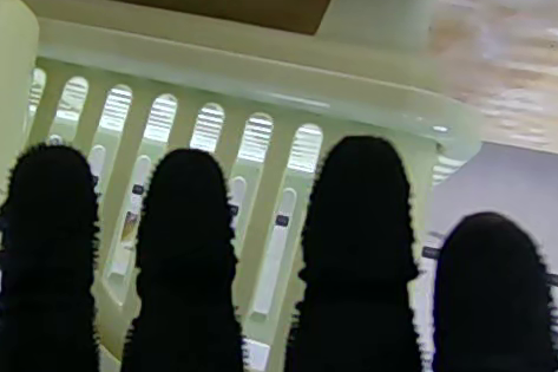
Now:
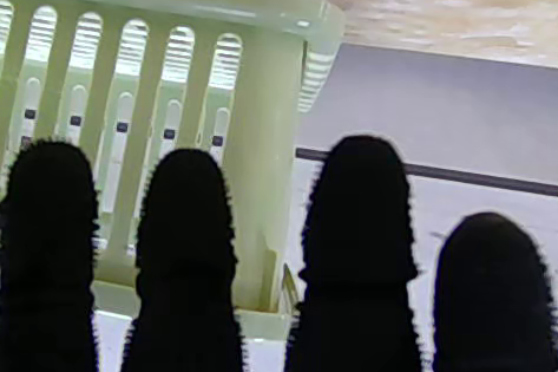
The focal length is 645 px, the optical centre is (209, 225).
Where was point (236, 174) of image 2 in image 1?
hidden
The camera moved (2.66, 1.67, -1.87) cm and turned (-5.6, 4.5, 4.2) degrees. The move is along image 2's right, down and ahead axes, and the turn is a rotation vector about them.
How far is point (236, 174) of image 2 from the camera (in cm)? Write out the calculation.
In image 1: hidden, so can't triangulate
Depth by eye ≈ 27.2 cm
